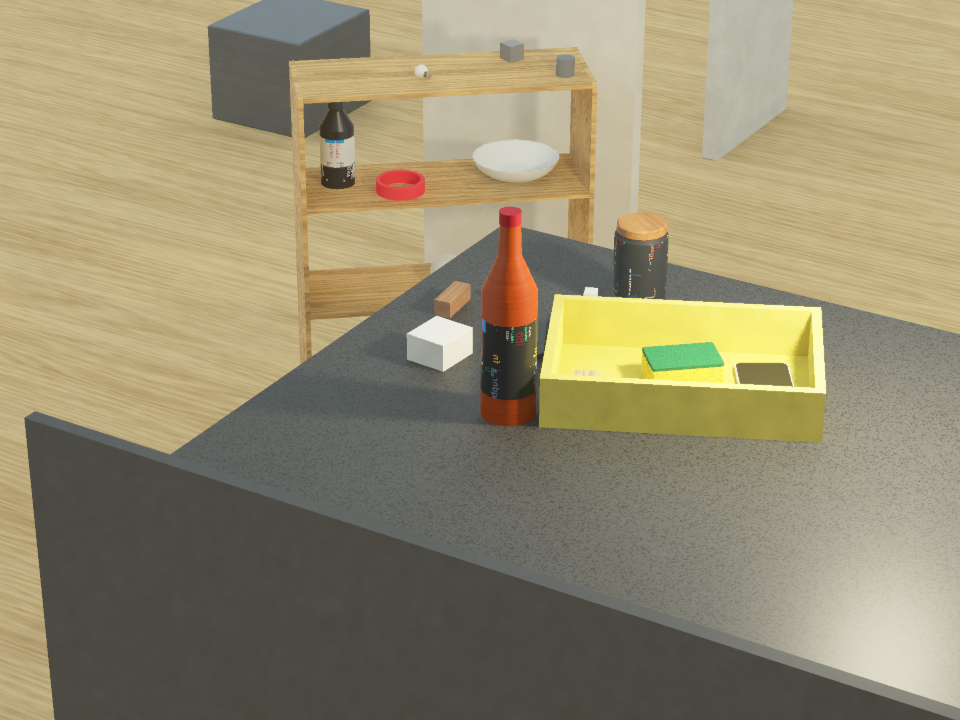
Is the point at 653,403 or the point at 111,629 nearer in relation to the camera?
the point at 111,629

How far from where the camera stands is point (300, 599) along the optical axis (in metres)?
2.65

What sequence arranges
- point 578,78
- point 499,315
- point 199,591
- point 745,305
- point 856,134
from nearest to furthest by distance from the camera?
point 199,591, point 499,315, point 745,305, point 578,78, point 856,134

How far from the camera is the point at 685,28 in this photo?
23.409 ft

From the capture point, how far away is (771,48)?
6.31 meters

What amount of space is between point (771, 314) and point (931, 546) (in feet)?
1.76

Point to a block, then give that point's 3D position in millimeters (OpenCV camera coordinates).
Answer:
(452, 299), at (-41, -90, 3401)

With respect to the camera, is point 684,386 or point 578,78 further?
point 578,78

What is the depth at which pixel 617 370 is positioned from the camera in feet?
10.66

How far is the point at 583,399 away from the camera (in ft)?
10.11

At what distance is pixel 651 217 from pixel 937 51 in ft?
12.50

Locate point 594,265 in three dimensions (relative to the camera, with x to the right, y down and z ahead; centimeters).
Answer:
(17.8, -14.7, 356.9)

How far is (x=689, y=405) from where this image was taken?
10.070ft

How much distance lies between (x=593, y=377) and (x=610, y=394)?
0.03 metres

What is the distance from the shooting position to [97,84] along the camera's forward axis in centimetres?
668.0

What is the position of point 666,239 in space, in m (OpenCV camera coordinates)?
(0.274, -0.177, 3.371)

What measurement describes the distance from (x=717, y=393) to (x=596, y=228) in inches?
68.14

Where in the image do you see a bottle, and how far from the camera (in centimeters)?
(509, 330), 304.5 centimeters

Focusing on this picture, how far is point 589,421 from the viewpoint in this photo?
121.92 inches
